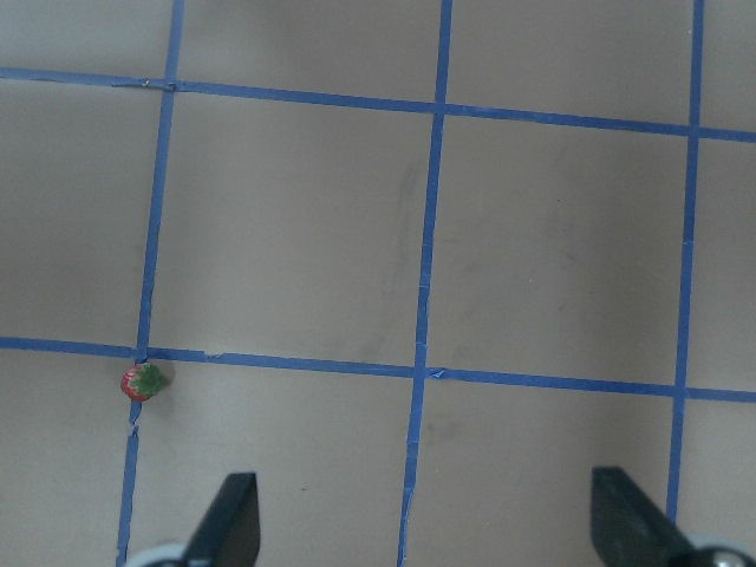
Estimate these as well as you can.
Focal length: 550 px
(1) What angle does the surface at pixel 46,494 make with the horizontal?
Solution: 0°
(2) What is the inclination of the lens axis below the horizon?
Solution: 87°
